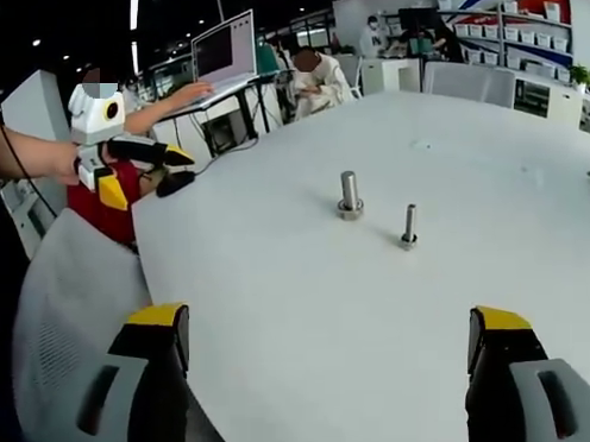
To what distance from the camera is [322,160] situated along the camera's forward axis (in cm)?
52.6

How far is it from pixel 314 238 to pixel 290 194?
5.17 inches

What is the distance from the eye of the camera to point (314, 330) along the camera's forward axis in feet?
0.76

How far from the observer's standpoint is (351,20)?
11.659 feet

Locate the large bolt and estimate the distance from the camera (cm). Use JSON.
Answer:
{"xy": [349, 195], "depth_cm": 33.4}

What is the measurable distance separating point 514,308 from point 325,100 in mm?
2277

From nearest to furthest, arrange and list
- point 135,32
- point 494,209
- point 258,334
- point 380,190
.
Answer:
1. point 258,334
2. point 494,209
3. point 380,190
4. point 135,32

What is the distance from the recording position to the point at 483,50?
8.625ft

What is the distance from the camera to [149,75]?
4002mm

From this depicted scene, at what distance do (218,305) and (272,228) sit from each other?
14.4 centimetres

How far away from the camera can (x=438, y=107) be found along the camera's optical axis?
724 millimetres

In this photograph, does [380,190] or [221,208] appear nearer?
[380,190]

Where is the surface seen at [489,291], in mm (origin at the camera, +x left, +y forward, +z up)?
(-203, 202, -81)

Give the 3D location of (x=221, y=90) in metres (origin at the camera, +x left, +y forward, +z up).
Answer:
(0.223, 0.649, 0.376)

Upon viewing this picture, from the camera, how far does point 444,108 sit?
69.9cm

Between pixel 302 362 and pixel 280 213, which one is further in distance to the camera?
pixel 280 213

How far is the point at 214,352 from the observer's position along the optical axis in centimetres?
23.1

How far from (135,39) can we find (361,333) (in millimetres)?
5894

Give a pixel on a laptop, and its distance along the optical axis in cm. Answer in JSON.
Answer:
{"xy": [221, 51], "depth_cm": 71.9}
